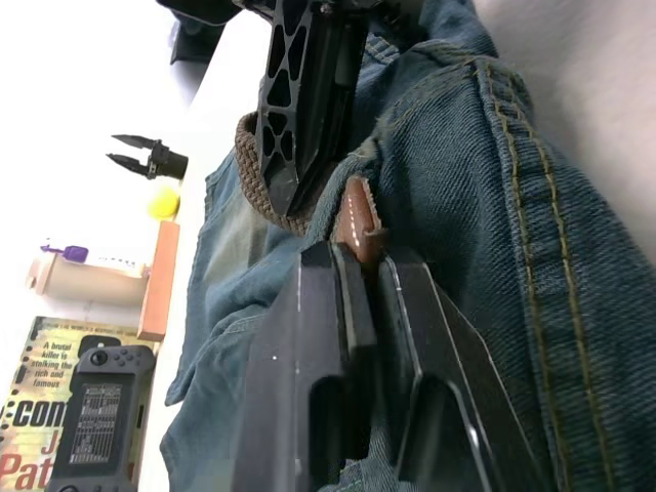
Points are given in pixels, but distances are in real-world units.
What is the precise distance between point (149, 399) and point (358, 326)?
57.4 centimetres

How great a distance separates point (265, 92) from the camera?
6.01 inches

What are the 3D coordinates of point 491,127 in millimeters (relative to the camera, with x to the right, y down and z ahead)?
(40, -29, 98)

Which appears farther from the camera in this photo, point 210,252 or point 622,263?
point 210,252

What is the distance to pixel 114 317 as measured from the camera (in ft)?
2.025

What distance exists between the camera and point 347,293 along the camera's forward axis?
0.071m

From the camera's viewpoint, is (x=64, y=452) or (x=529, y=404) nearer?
(x=529, y=404)

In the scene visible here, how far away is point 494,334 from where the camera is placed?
8.3 cm

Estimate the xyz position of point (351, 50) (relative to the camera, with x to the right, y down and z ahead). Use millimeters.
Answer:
(8, -69, 141)

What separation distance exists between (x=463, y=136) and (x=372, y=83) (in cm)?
6.8

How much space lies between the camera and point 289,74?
0.143 meters

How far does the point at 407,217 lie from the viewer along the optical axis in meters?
0.110

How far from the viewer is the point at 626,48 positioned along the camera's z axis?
3.98 inches

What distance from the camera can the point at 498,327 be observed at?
0.083m

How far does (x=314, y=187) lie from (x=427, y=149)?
0.060 m

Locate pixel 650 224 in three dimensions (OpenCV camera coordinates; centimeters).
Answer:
(6.5, -0.4, 8.0)

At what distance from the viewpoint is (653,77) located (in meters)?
0.093

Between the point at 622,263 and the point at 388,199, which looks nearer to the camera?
the point at 622,263

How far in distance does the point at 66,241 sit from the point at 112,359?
0.194 m

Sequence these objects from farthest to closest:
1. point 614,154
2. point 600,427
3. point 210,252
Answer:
point 210,252
point 614,154
point 600,427

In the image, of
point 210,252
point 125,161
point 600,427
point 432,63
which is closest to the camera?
point 600,427

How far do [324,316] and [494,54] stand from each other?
0.398 feet
